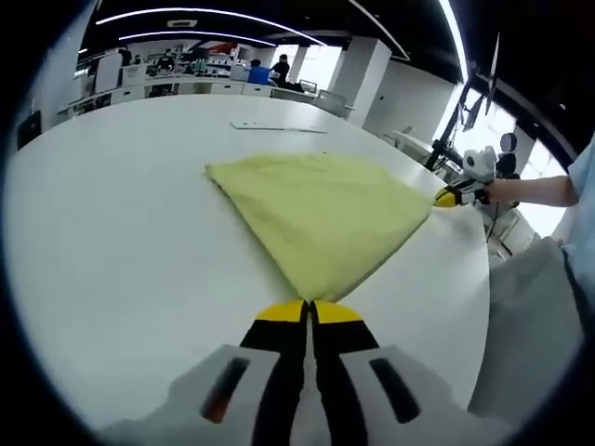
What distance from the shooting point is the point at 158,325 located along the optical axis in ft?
0.268

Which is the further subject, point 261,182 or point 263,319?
point 261,182

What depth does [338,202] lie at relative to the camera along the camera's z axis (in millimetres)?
235

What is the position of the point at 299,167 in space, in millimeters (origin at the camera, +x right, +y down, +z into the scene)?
(-10, -75, 288)

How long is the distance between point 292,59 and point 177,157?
6846 mm

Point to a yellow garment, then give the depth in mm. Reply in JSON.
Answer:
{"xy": [321, 214], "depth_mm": 205}

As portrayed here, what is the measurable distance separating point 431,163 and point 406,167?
540 mm

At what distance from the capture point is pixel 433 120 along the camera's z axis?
349.1 centimetres

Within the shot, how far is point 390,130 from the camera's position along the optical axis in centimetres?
430.6

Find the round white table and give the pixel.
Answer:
[121,242]

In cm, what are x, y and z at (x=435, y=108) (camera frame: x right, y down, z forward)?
(305.4, -259.9, 335.1)

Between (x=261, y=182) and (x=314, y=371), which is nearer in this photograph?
(x=314, y=371)

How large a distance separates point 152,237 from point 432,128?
201.45 inches

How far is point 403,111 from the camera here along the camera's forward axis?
12.826 feet

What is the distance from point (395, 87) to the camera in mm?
3825

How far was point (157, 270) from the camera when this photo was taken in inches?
4.29

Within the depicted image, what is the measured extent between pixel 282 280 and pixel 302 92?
9.794 ft

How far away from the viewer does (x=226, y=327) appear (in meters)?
0.101

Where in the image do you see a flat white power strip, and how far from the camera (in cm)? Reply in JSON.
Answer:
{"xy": [277, 128], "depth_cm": 44.8}

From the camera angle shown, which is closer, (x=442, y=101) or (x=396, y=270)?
(x=396, y=270)
